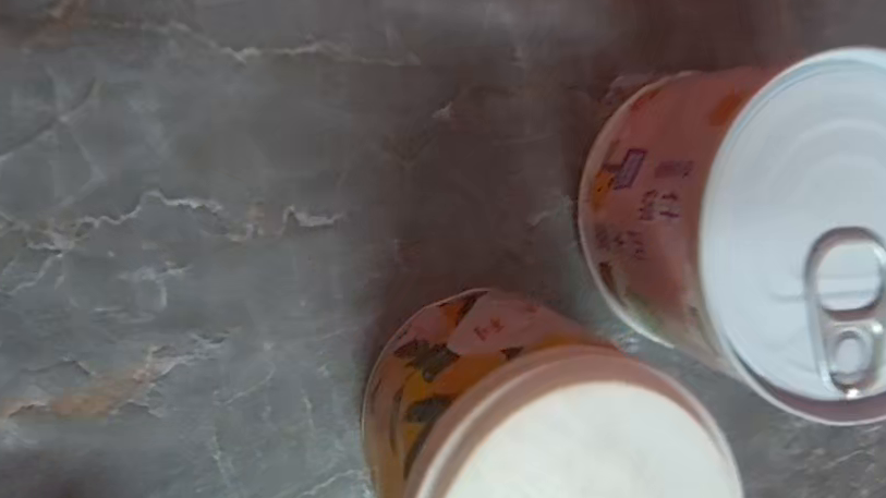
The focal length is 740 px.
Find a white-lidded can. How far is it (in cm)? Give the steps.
Position in the image: (793, 226)
Opposite edges: (717, 367), (885, 50)
Span in the image = √((885 − 717)² + (367 − 50)²) = 359 px
Physical span ≈ 7.2 cm
Depth = focal length × physical span / span in the image = 740 × 7.2 / 359 = 14.8 cm
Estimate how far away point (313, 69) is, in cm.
19.1
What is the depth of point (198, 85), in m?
0.18
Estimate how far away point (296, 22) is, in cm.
19.0
